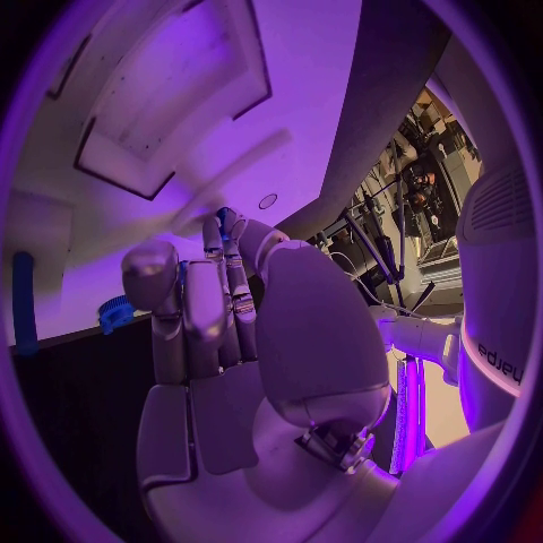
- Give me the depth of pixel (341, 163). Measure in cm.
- It's roughly 17.4 centimeters from the lens.
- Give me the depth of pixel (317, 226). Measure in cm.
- It's roughly 48.9 centimeters from the lens.
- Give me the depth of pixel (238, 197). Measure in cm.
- It's roughly 12.3 centimeters from the lens.
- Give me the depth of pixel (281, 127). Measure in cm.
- It's roughly 8.3 centimeters from the lens.
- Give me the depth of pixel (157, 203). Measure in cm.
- It's roughly 8.1 centimeters from the lens.
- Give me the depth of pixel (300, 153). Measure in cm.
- It's roughly 11.7 centimeters from the lens.
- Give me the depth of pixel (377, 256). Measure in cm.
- About 54.3 centimeters from the camera.
